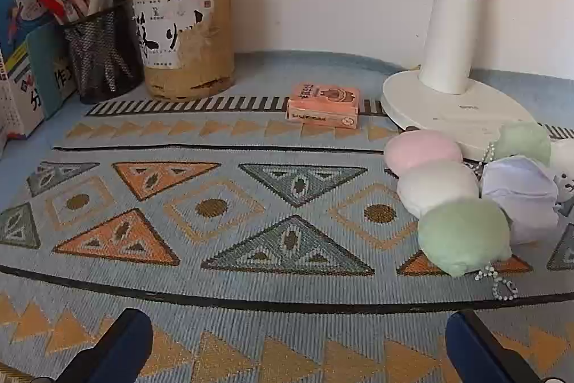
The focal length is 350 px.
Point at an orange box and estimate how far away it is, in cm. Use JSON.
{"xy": [311, 103], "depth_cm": 26.8}
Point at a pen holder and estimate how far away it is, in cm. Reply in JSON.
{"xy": [101, 48], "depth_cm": 29.7}
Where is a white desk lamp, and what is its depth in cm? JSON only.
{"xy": [438, 95], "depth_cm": 29.6}
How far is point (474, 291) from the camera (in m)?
0.16
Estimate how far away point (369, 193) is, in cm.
21.9
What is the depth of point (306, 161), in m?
0.24
